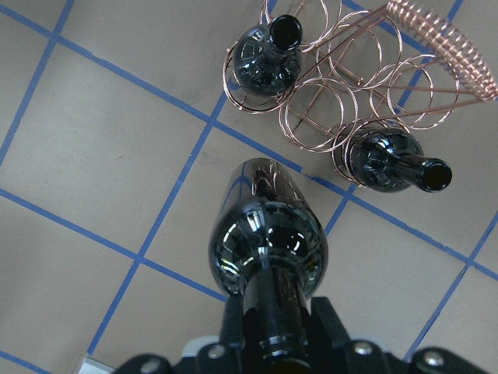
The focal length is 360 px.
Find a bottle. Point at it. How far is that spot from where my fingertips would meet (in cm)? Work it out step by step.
Where the fingertips would meet: pixel (277, 317), depth ≈ 16.0 cm
Bottle: pixel (267, 56), depth ≈ 31.6 cm
Ahead = object depth − fingertip depth = 31.6 − 16.0 = 15.6 cm
Right of the fingertips ≈ 0.3 cm
Down from the fingertips ≈ -17.1 cm
Distance = √(ahead² + right² + down²) = √(15.6² + 0.3² + (-17.1)²) = 23.1 cm
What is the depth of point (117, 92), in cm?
51.8
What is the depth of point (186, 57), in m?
0.515
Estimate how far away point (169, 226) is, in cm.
55.5
